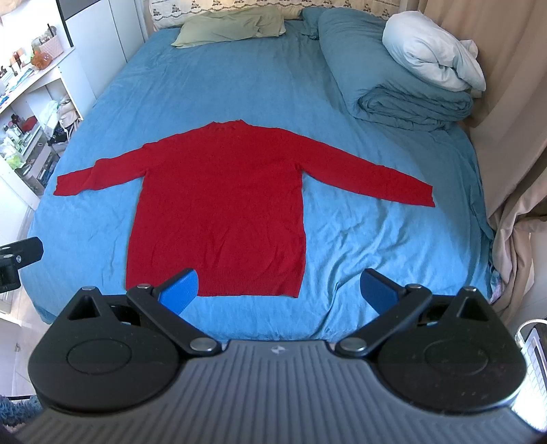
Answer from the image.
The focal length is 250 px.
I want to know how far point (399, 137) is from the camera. 0.794 metres
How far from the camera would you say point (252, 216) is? 0.632 metres
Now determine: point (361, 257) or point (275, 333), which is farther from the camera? Point (361, 257)
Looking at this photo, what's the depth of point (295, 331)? 0.494 metres
